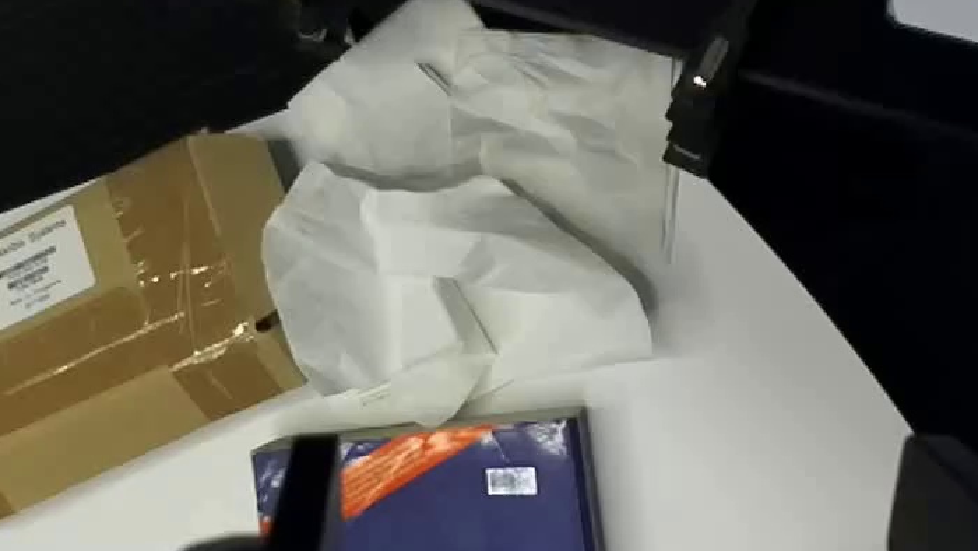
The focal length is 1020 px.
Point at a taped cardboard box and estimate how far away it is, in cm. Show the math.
Pixel: (44, 358)
Edge pixels: (25, 222), (130, 459)
Size in pixels = √((130 - 25)² + (459 - 222)²) = 259 px
True size ≈ 15.6 cm
Distance from the camera = focal length · true size / size in pixels = 1020 · 15.6 / 259 = 61.4 cm
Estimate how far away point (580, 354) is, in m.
0.550
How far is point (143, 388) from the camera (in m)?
0.570
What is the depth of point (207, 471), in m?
0.625
